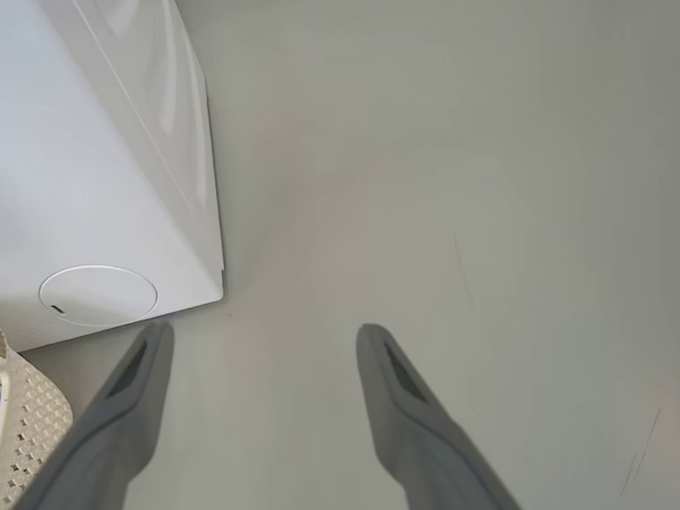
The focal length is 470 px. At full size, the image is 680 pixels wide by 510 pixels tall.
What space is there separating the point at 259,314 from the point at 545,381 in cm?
23.3

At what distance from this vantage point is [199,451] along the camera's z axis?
0.373m

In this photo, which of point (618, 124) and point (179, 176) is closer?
point (179, 176)

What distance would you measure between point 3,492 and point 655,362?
45.9 cm

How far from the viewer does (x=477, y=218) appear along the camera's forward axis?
1.474 ft

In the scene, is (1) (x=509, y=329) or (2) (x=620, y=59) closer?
(1) (x=509, y=329)

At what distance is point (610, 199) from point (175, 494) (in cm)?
43.7

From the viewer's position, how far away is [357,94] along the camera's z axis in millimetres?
567

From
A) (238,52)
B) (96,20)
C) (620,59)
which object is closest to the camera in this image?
(96,20)

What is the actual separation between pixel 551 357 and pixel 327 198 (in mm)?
244

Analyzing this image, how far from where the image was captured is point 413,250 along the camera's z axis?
1.449ft

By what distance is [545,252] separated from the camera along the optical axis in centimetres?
42.1

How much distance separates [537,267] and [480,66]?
26.1cm

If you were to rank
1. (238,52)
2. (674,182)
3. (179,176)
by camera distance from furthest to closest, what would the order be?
1. (238,52)
2. (674,182)
3. (179,176)

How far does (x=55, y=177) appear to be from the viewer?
26.6 centimetres

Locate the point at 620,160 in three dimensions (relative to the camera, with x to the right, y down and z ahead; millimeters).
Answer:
(243, -83, 457)

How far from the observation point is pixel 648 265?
401mm

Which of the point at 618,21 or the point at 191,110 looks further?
the point at 618,21

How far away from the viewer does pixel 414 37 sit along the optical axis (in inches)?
23.79

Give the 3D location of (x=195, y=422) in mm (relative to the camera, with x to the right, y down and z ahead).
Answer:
(-123, 145, 386)

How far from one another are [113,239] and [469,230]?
0.999 feet

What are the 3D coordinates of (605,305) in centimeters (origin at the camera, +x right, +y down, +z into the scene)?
(19.6, 3.8, 38.9)

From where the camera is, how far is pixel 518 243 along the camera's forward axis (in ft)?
1.407
